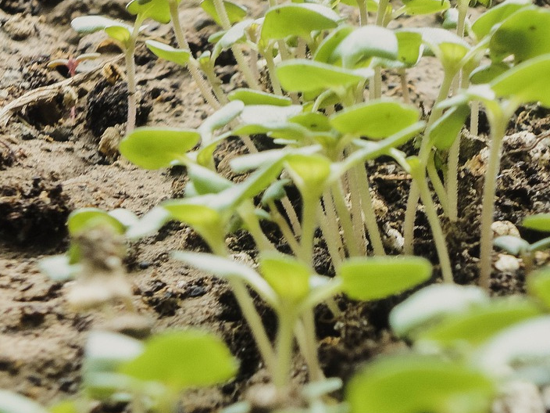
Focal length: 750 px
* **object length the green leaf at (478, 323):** 16 millimetres
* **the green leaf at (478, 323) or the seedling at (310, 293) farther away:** The seedling
